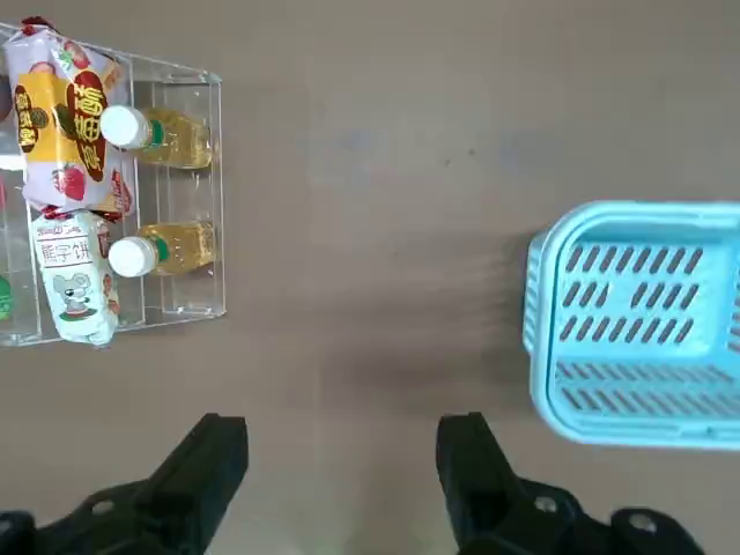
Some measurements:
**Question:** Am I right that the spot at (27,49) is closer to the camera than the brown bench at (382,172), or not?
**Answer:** Yep

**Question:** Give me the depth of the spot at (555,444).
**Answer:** Roughly 62.9 cm

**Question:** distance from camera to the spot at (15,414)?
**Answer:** Roughly 66.2 cm

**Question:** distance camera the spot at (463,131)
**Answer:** Roughly 56.7 cm

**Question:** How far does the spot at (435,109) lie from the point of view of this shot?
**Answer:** Roughly 56.4 cm

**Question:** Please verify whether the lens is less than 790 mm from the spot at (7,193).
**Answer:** Yep

